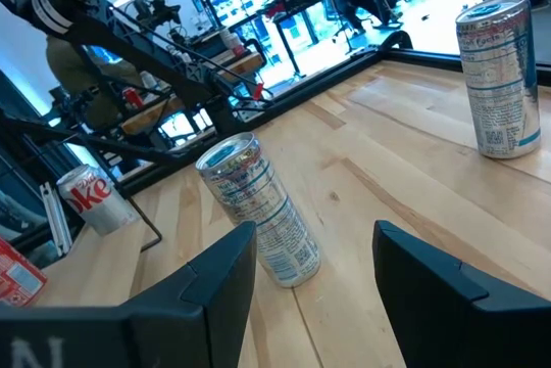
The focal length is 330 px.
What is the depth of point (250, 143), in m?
0.239
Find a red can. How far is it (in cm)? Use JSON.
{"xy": [3, 280], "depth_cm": 36.3}
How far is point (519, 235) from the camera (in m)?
0.247
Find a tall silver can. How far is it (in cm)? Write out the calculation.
Location: (88, 192)
Edge pixels: (79, 214), (112, 187)
Span in pixels = sqrt((112 - 79)**2 + (214 - 187)**2) = 43 px
Actual span ~ 6.1 cm
Depth = focal length * actual span / span in pixels = 330 * 6.1 / 43 = 46.8 cm
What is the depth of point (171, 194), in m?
0.613
